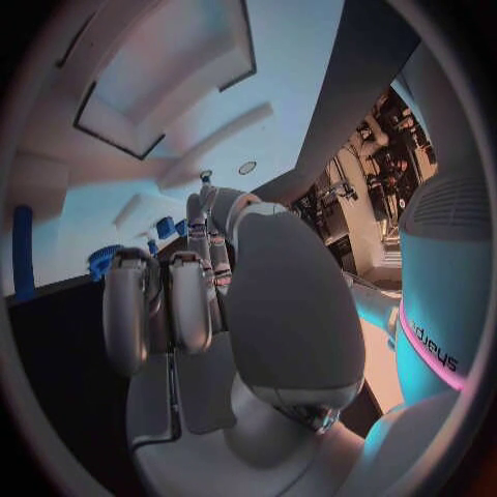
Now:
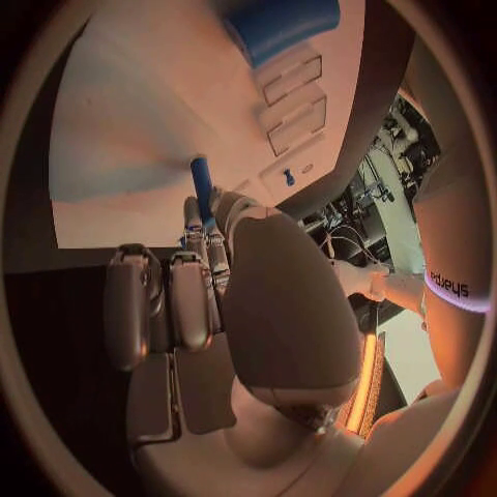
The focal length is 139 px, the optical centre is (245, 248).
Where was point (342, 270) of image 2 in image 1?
hidden
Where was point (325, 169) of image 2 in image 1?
[282, 167]
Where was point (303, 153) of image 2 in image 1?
[234, 142]
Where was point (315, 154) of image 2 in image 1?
[261, 145]
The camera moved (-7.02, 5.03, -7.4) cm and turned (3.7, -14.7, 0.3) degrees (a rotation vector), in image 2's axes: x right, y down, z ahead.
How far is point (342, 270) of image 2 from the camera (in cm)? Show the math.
Match in image 1: hidden, so can't triangulate
Depth: about 40.7 cm
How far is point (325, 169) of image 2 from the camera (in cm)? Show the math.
Match in image 1: (282, 167)
Lens distortion: too large to triangulate
Depth: about 26.7 cm
